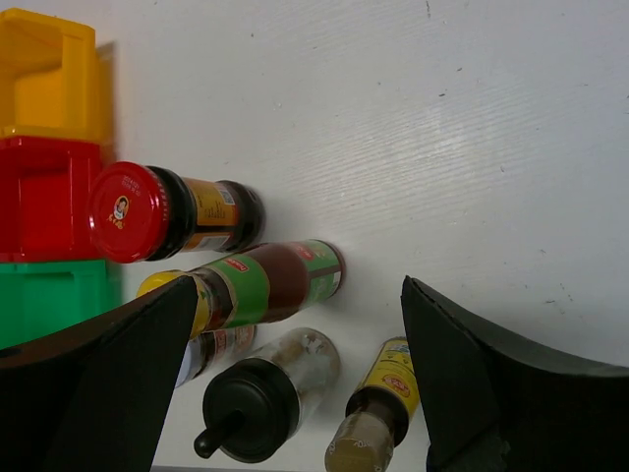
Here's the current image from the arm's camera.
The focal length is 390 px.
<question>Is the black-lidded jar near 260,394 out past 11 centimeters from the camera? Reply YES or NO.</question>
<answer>YES</answer>
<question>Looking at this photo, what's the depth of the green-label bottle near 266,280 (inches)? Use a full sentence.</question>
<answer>From where the picture was taken, the green-label bottle near 266,280 is about 8.5 inches away.</answer>
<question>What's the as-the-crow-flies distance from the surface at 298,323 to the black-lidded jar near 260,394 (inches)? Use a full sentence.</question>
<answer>Taking depth into account, the surface at 298,323 and the black-lidded jar near 260,394 are 4.5 inches apart.</answer>
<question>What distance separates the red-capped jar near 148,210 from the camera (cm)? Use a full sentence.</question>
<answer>Along the camera's viewing axis, the red-capped jar near 148,210 is 23.8 centimeters out.</answer>
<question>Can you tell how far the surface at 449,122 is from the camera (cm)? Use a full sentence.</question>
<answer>The surface at 449,122 lies at roughly 29.7 centimeters from the camera.</answer>
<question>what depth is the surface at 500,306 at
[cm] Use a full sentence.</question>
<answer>From the viewpoint of this photo, the surface at 500,306 is 28.8 centimeters away.</answer>
